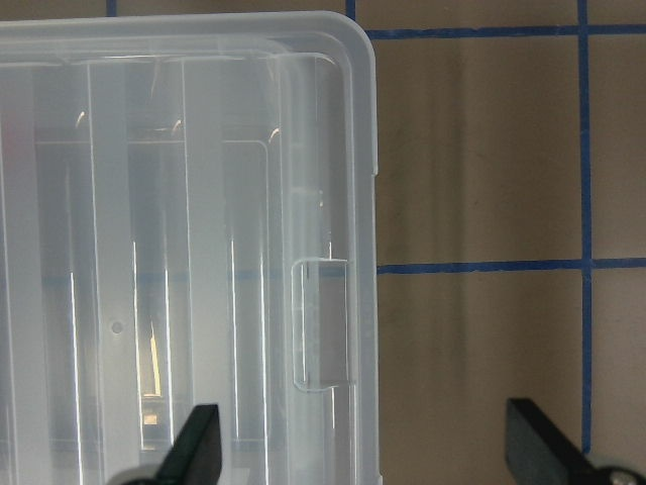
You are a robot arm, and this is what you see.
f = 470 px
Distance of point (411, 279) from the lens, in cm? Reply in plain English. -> Point (411, 279) appears at a camera distance of 48 centimetres.
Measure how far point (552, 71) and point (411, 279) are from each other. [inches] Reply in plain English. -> The distance from point (552, 71) to point (411, 279) is 10 inches.
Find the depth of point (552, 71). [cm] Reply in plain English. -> From the lens, point (552, 71) is about 48 centimetres away.
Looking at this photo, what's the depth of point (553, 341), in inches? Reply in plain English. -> Point (553, 341) lies at roughly 19 inches from the camera.
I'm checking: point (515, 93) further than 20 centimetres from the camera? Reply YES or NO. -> YES
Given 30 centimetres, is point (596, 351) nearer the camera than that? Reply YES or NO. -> NO
